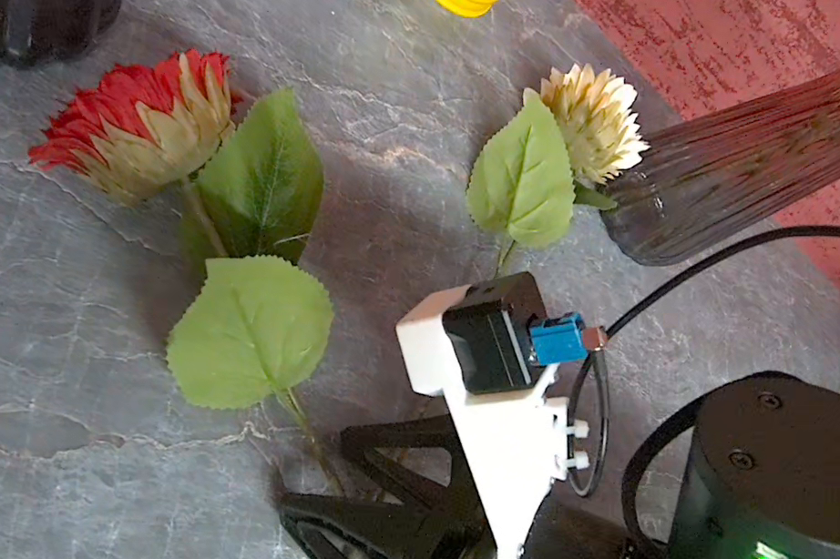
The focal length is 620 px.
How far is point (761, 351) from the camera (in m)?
0.62
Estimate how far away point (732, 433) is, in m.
0.17
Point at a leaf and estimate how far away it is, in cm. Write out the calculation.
Location: (248, 339)
Endpoints: (214, 407), (289, 263)
Apparent size = √((289 − 214)² + (407 − 263)²) = 162 px
Physical size ≈ 7.0 cm
Distance = focal length × physical size / apparent size = 620 × 7.0 / 162 = 26.8 cm
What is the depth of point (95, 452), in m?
0.25
